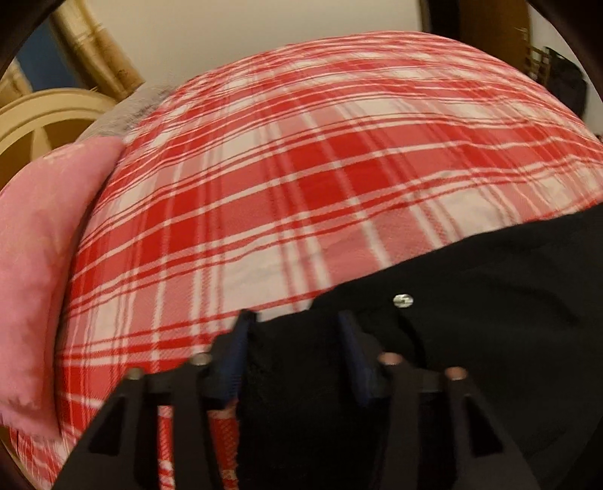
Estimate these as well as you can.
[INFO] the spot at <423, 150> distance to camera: 17.7 cm
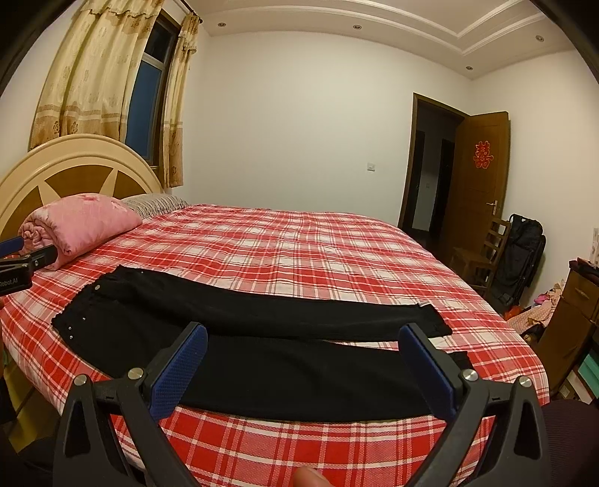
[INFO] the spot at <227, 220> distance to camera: 119.5 cm
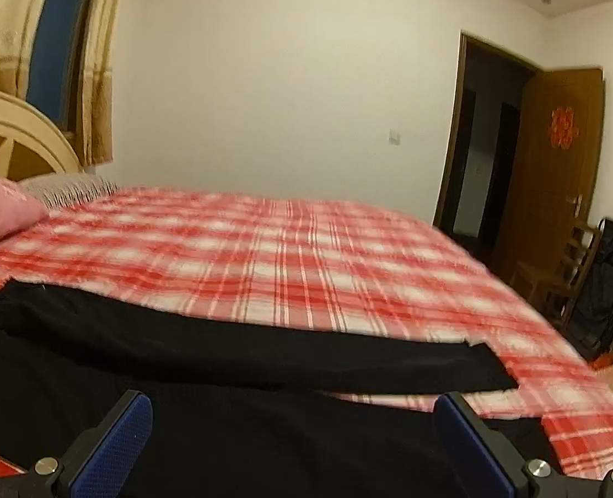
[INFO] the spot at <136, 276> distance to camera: 60.6 cm
